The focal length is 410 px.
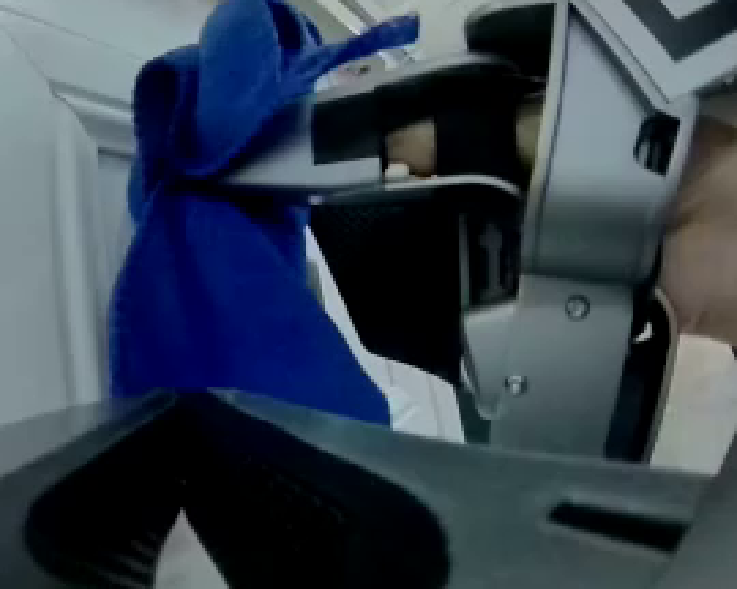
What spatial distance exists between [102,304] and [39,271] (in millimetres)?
24

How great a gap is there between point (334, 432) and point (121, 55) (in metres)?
0.164

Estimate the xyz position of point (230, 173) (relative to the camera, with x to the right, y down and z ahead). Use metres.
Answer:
(-0.039, -0.036, 0.114)

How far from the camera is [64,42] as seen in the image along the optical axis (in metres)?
0.105

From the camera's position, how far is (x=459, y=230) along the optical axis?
4.99 inches

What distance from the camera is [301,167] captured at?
0.111m

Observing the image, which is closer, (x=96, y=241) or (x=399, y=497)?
(x=399, y=497)

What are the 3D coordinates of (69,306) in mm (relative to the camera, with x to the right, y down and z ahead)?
(-83, 8, 98)

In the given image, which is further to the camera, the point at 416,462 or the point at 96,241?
the point at 96,241

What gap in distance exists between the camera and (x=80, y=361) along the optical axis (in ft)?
0.325

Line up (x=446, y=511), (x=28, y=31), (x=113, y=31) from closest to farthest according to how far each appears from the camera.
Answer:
(x=446, y=511) < (x=28, y=31) < (x=113, y=31)

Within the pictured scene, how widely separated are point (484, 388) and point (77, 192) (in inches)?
5.10

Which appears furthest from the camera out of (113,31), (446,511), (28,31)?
(113,31)

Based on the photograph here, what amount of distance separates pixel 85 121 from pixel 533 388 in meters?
0.155

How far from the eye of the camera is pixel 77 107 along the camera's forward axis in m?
0.107

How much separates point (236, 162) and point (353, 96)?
0.129ft

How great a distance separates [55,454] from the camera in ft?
0.204

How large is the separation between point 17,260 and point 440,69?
12.4cm

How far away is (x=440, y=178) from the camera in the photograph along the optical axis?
105mm

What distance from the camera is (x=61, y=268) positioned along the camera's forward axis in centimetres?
9.7

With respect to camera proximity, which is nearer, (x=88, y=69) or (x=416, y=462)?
(x=416, y=462)

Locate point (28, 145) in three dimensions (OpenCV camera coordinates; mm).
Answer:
(-100, -43, 89)

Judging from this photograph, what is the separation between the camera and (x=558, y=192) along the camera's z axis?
84 mm
